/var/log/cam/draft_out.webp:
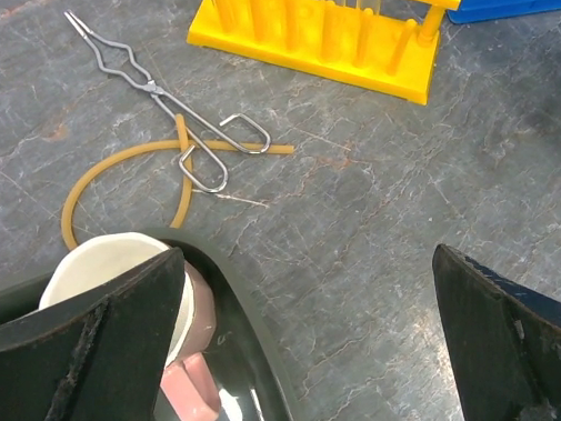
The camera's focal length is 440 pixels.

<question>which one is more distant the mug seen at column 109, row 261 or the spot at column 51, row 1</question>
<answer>the spot at column 51, row 1</answer>
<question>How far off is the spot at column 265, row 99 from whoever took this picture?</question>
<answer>404 mm</answer>
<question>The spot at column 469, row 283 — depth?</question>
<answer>111 mm</answer>
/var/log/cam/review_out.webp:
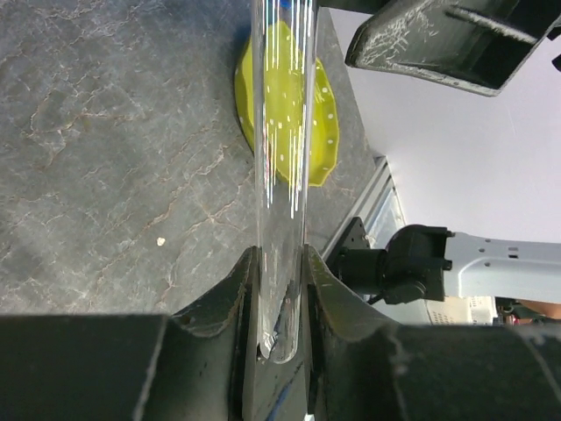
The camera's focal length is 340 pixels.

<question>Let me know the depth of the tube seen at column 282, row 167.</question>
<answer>109 mm</answer>
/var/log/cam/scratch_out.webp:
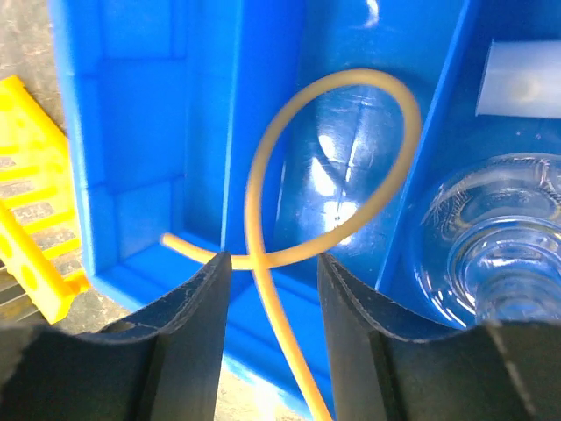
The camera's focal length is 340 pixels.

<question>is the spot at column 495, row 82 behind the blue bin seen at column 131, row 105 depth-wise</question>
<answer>no</answer>
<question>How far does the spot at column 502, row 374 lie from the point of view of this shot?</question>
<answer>34 mm</answer>
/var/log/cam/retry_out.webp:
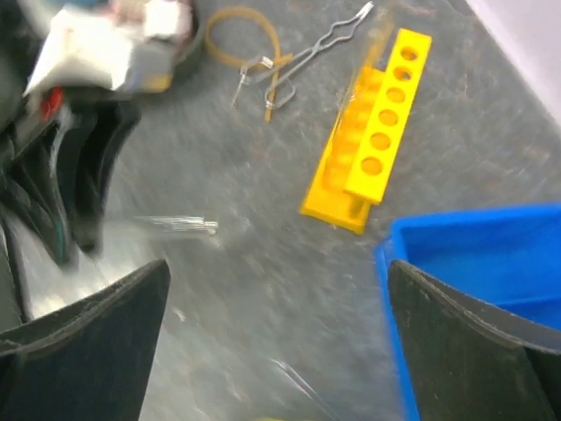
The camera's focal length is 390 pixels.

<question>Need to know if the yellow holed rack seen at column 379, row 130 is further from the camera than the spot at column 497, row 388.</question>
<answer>yes</answer>
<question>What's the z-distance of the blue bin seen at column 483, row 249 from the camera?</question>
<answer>454 mm</answer>
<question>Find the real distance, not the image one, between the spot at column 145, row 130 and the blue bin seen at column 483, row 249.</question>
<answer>444 mm</answer>
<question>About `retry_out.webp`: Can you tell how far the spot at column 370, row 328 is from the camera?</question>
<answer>420 mm</answer>
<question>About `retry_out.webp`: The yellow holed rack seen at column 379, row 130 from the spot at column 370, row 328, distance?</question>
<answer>213 mm</answer>
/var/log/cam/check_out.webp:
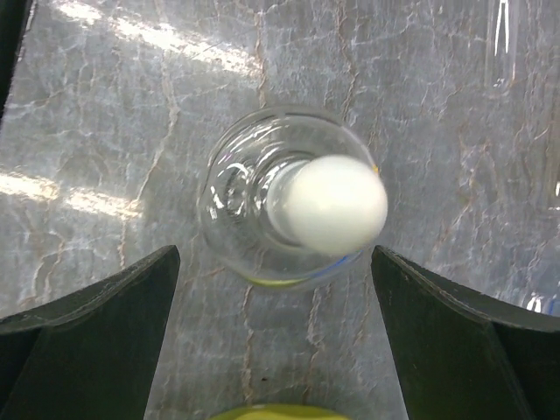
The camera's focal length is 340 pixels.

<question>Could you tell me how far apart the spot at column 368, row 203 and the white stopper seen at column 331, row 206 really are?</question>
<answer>9 mm</answer>
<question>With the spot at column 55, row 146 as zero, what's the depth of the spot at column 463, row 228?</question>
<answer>47 mm</answer>
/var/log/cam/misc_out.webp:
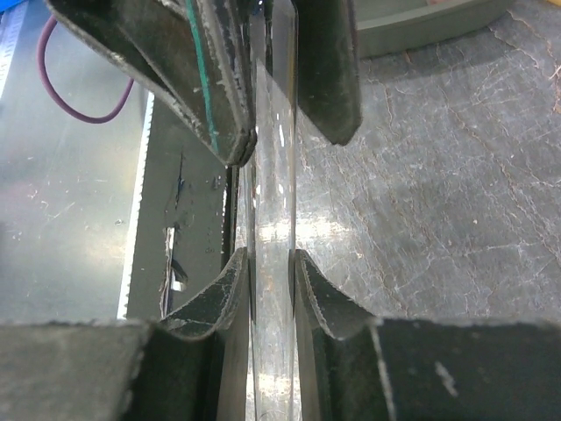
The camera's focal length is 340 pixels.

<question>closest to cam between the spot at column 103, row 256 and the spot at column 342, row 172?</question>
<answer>the spot at column 342, row 172</answer>
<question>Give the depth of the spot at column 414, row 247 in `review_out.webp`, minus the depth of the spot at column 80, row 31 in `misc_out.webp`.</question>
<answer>308 mm</answer>
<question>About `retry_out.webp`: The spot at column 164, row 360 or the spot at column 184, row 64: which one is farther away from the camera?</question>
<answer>the spot at column 184, row 64</answer>
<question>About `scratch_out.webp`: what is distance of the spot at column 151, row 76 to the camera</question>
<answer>205 mm</answer>
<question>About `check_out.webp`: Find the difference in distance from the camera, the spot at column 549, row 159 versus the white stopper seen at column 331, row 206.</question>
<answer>136 mm</answer>
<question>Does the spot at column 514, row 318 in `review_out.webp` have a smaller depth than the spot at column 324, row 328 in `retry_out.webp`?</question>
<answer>no</answer>
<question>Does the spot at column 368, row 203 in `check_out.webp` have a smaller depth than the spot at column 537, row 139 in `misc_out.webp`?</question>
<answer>yes</answer>
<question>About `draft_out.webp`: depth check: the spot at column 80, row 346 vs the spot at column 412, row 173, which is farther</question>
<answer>the spot at column 412, row 173</answer>
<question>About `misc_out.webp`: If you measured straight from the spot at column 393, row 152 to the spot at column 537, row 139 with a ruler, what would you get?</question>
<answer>111 mm</answer>
